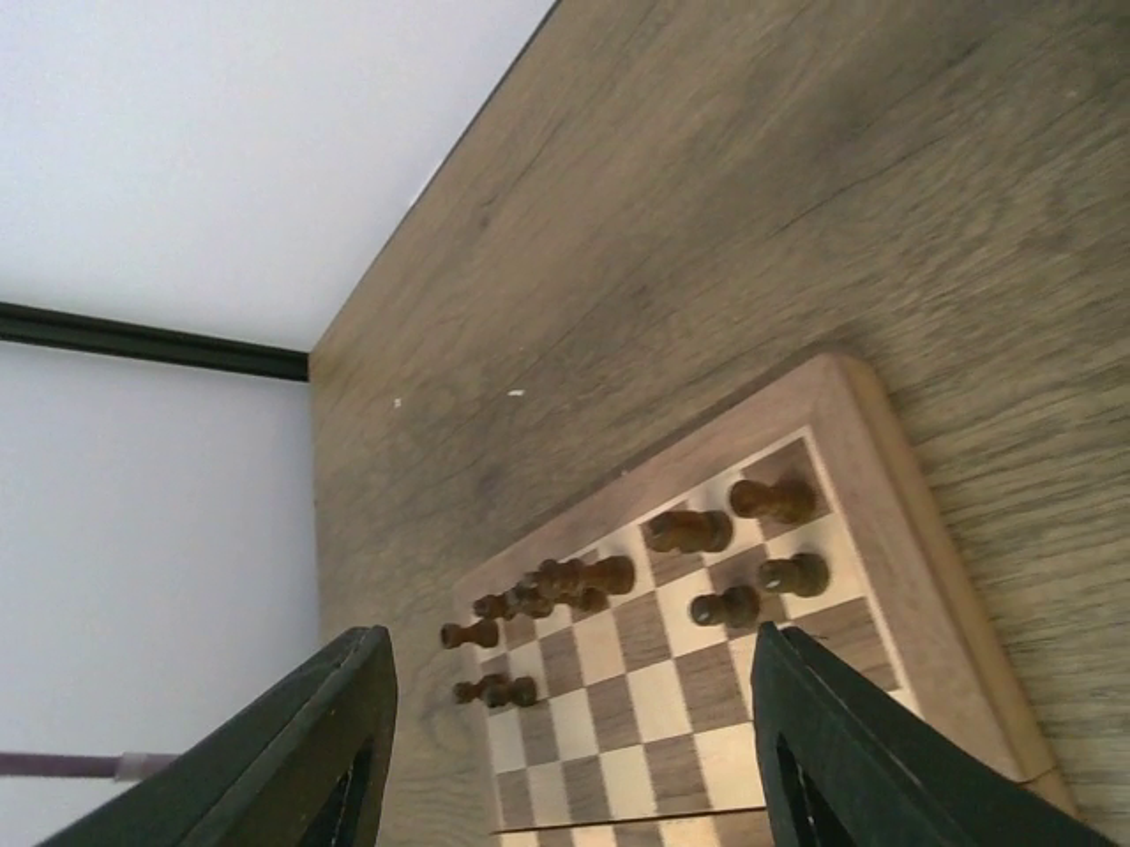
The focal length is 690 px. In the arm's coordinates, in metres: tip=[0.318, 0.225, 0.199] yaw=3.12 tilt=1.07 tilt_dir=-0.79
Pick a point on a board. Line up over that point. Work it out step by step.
Board: at (638, 733)
Going straight down, the gripper lands at: (1065, 621)
Error right in the image ≈ -0.159 m
Error up in the image ≈ -0.054 m
Image right, in the arm's axes = (cos(yaw), sin(yaw)) = (cos(3.12), sin(3.12)) = (-1.000, 0.022)
Image up, in the arm's axes = (-sin(yaw), cos(yaw)) = (-0.022, -1.000)
Move = error right × image right + error up × image up = -0.159 × (-1.000, 0.022) + (-0.054) × (-0.022, -1.000) = (0.160, 0.051) m
Target = tip + move = (0.318, 0.225) + (0.160, 0.051) = (0.478, 0.276) m
Length of the move = √(0.160² + 0.051²) = 0.168 m
Already lined up (within 0.02 m)? 0.168 ≥ 0.02, so no
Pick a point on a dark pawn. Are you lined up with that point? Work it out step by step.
Dark pawn: at (735, 607)
Going straight down, the gripper lands at: (1065, 621)
Error right in the image ≈ -0.092 m
Error up in the image ≈ 0.002 m
Image right, in the arm's axes = (cos(yaw), sin(yaw)) = (cos(3.12), sin(3.12)) = (-1.000, 0.022)
Image up, in the arm's axes = (-sin(yaw), cos(yaw)) = (-0.022, -1.000)
Move = error right × image right + error up × image up = -0.092 × (-1.000, 0.022) + 0.002 × (-0.022, -1.000) = (0.092, -0.004) m
Target = tip + move = (0.318, 0.225) + (0.092, -0.004) = (0.410, 0.221) m
Length of the move = √(0.092² + (-0.004)²) = 0.092 m
Lined up (within 0.02 m)? 0.092 ≥ 0.02, so no
